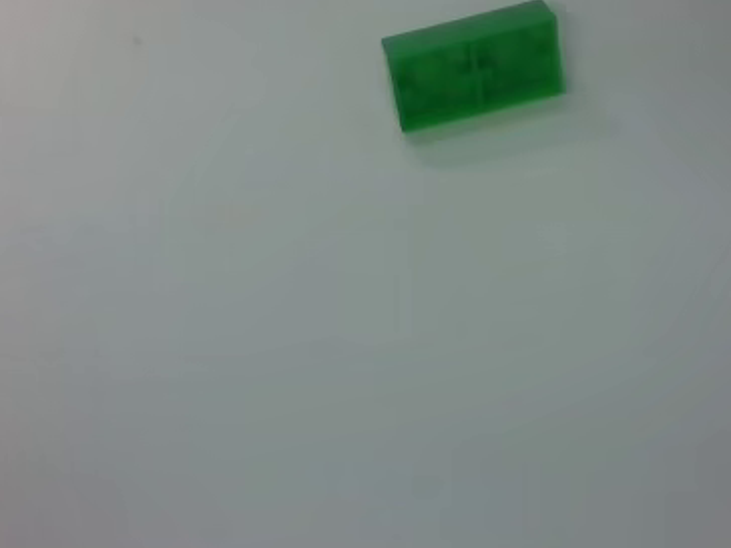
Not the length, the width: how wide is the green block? Around 1.7 centimeters.
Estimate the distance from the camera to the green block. Around 22.2 centimeters.
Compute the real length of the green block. Around 3.1 centimeters.
